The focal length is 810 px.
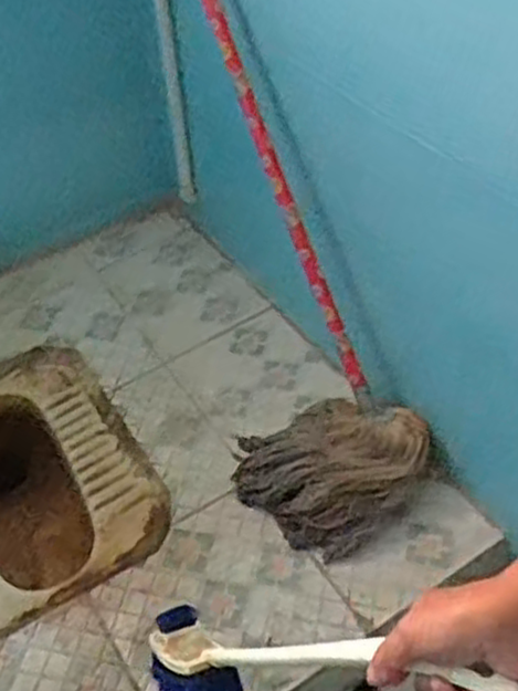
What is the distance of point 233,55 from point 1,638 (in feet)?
2.935

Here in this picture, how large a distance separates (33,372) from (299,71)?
29.79 inches

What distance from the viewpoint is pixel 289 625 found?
1.147 m

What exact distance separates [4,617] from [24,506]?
217 mm

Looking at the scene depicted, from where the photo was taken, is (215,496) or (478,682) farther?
(215,496)

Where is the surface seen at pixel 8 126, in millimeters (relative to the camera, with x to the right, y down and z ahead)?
(-509, -444, 1609)

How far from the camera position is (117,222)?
5.643 feet

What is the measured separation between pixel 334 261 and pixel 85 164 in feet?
2.142

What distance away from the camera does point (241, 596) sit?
1188 mm

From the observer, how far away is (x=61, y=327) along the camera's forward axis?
62.49 inches

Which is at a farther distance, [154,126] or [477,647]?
[154,126]

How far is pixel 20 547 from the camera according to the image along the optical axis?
4.297 ft

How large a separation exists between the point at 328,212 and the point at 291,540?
49.2cm

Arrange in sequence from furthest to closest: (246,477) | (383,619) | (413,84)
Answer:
(246,477) → (383,619) → (413,84)

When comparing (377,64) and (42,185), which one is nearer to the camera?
(377,64)

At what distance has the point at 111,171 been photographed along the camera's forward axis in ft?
5.281

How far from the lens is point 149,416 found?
1.420 metres

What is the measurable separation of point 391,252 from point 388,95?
0.255 meters

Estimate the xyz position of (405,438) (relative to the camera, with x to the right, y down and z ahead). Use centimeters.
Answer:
(21.8, 13.6, 122.0)

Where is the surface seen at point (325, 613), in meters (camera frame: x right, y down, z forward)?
(0.092, 0.370, 1.158)

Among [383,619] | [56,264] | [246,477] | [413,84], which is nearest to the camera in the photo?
[413,84]

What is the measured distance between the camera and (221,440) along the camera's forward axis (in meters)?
1.368

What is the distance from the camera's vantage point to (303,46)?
3.638ft
